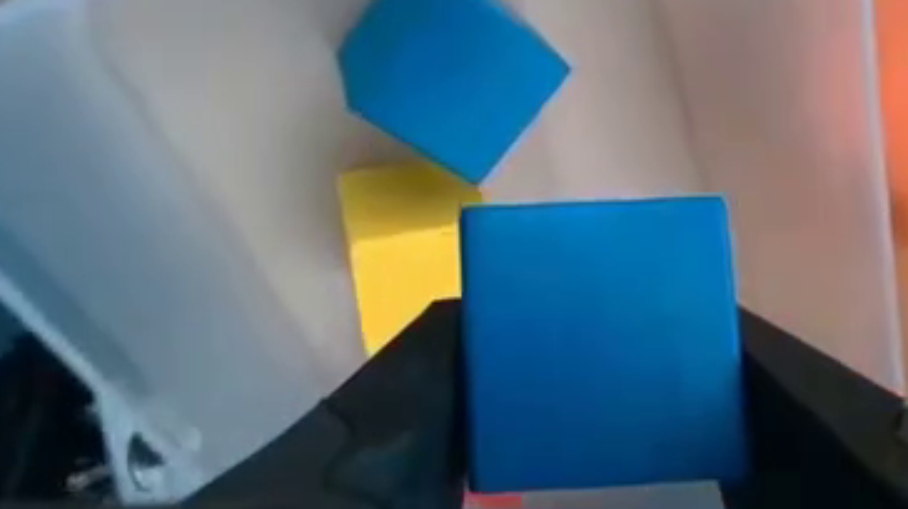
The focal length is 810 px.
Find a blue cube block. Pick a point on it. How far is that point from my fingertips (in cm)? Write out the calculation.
Where the fingertips would meet: at (600, 341), depth: about 10.9 cm
Blue cube block: at (597, 278), depth: about 8.6 cm
Ahead = object depth - fingertip depth = 8.6 - 10.9 = -2.3 cm
Right of the fingertips: about -0.2 cm
Down from the fingertips: about -1.1 cm
Straight-line distance = sqrt(ahead^2 + right^2 + down^2) = sqrt((-2.3)^2 + (-0.2)^2 + (-1.1)^2) = 2.6 cm
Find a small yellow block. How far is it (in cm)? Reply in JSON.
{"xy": [402, 200], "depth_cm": 16.8}
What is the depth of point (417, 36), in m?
0.150
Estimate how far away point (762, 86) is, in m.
0.183
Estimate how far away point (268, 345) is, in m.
0.194
